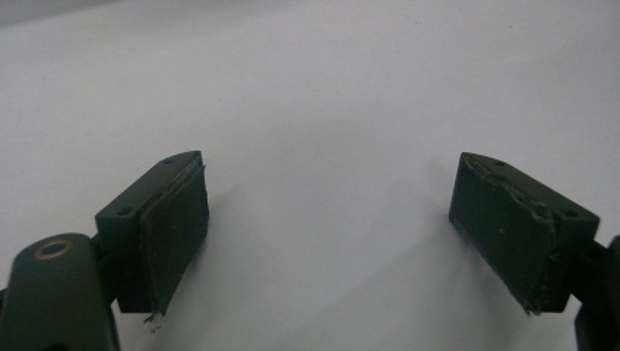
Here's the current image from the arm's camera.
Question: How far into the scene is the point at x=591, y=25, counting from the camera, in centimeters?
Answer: 17.2 cm

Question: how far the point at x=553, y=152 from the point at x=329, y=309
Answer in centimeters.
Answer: 10.5 cm

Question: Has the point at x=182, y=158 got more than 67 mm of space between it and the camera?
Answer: yep

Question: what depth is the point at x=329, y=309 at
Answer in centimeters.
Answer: 8.9 cm

